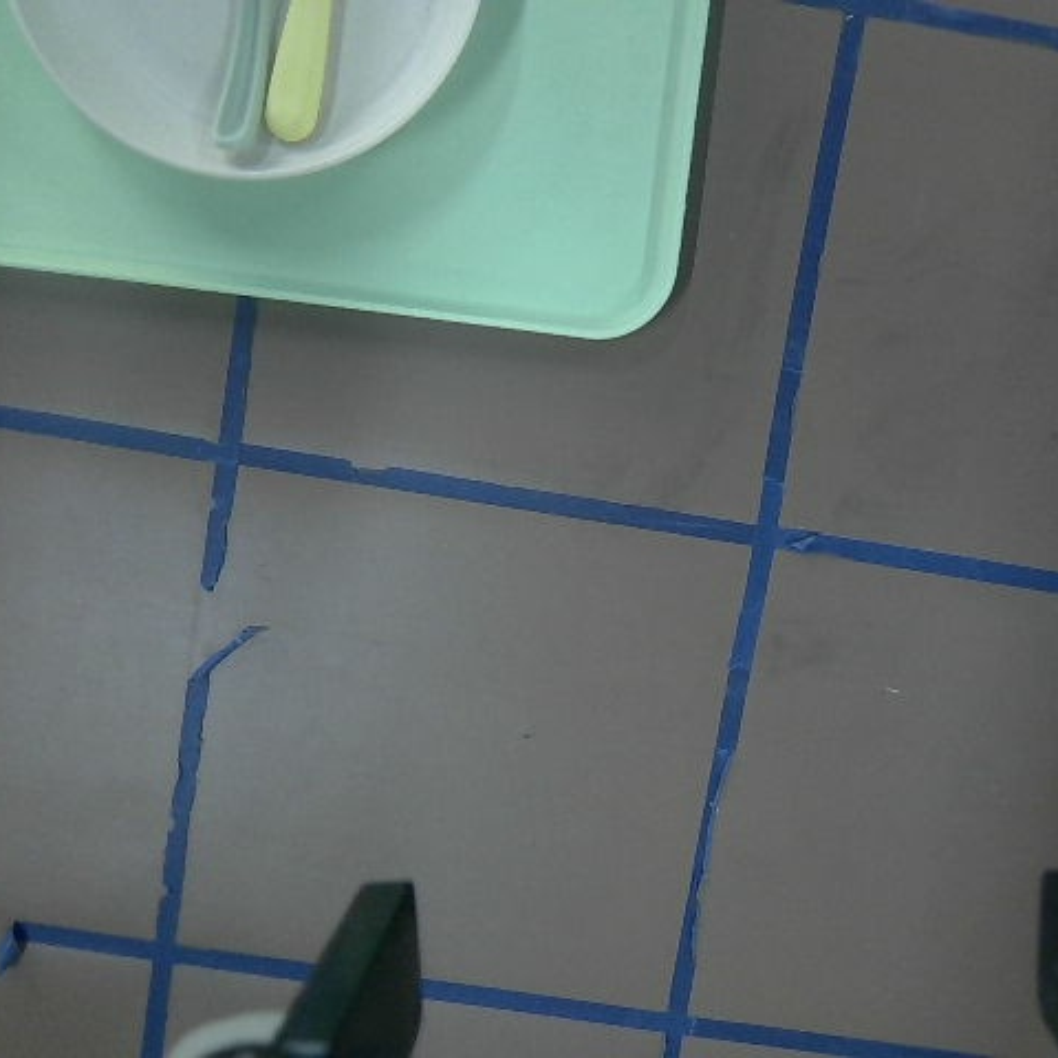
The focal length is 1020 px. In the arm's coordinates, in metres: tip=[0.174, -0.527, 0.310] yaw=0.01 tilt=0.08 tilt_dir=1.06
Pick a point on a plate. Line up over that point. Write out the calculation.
Plate: at (139, 65)
Where the gripper would land: (652, 635)
Offset right in the picture ~ -0.215 m
Offset up in the picture ~ 0.256 m
Picture right, in the arm's axes = (cos(yaw), sin(yaw)) = (cos(0.01), sin(0.01)) = (1.000, 0.010)
Picture up, in the arm's axes = (-sin(yaw), cos(yaw)) = (-0.010, 1.000)
Move = offset right * picture right + offset up * picture up = -0.215 * (1.000, 0.010) + 0.256 * (-0.010, 1.000) = (-0.218, 0.254) m
Target = tip + move = (0.174, -0.527) + (-0.218, 0.254) = (-0.044, -0.273) m
Length of the move = sqrt((-0.218)**2 + 0.254**2) = 0.335 m
Lined up already (within 0.02 m)? 0.335 >= 0.02, so no
